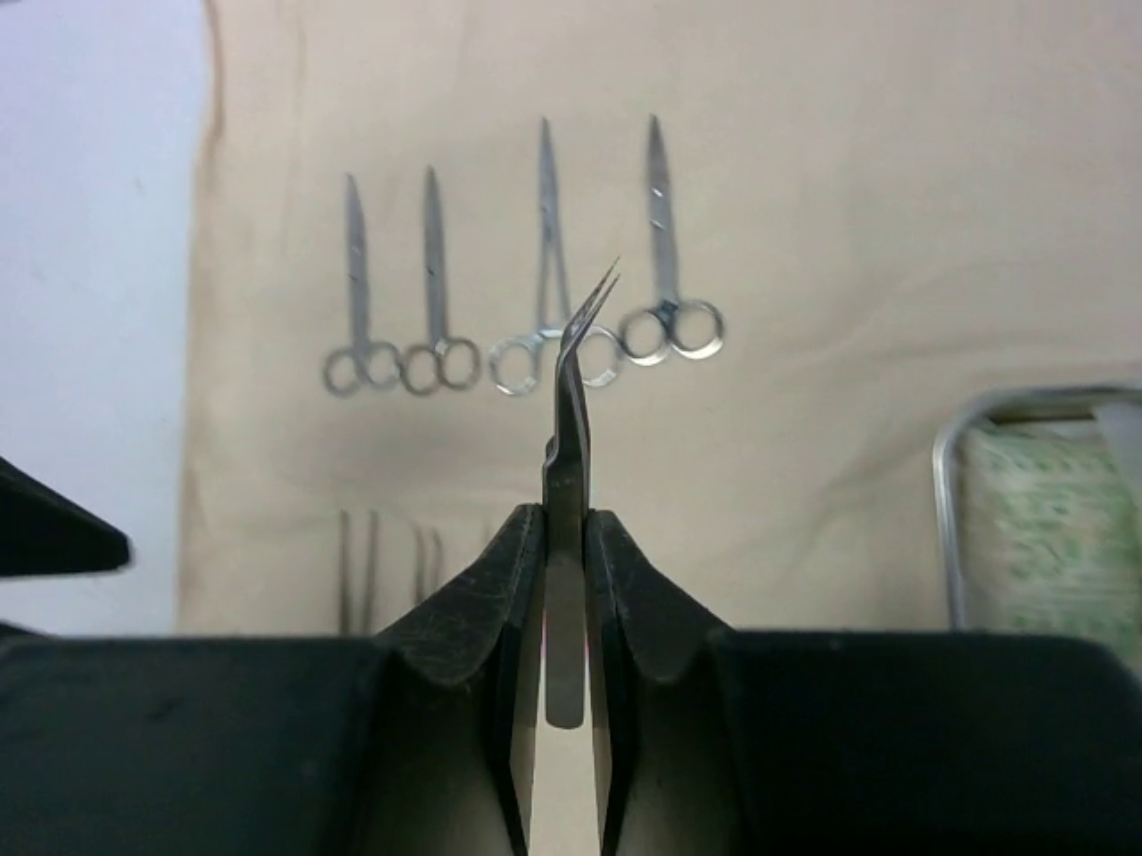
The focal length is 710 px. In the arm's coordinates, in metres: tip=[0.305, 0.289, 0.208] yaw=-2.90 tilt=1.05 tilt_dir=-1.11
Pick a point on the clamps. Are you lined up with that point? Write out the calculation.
Clamps: at (429, 248)
Spot straight below the gripper: (708, 520)
Error right in the picture ≈ -0.158 m
Error up in the picture ≈ 0.157 m
Picture right, in the arm's axes = (cos(yaw), sin(yaw)) = (cos(-2.90), sin(-2.90)) = (-0.971, -0.239)
Picture up, in the arm's axes = (-sin(yaw), cos(yaw)) = (0.239, -0.971)
Move = error right · picture right + error up · picture up = -0.158 · (-0.971, -0.239) + 0.157 · (0.239, -0.971) = (0.191, -0.115) m
New position = tip + move = (0.305, 0.289) + (0.191, -0.115) = (0.496, 0.174) m
Distance to move = √(0.191² + (-0.115)²) = 0.223 m
Lined up (within 0.02 m)? 0.223 ≥ 0.02, so no
